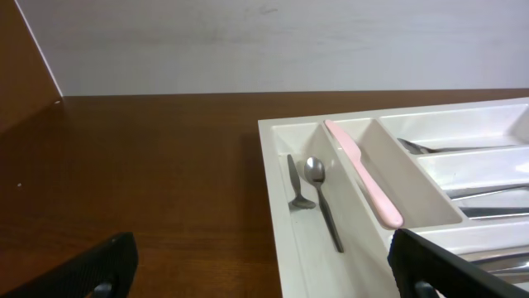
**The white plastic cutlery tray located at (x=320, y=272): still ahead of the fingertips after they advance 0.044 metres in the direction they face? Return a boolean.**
True

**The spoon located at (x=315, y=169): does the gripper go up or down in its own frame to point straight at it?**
Move down.

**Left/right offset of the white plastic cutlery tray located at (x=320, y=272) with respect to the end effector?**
I'd say 0.053 metres to the right.

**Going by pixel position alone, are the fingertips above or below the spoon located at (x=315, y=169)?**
The fingertips appear below the spoon located at (x=315, y=169) in the photo.

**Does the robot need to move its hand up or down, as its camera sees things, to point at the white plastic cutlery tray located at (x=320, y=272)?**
Camera frame says down.

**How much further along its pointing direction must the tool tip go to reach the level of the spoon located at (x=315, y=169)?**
0.251 metres.

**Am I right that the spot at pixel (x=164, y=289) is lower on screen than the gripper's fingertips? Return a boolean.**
True.

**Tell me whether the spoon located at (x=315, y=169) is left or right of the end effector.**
Right, no doubt.

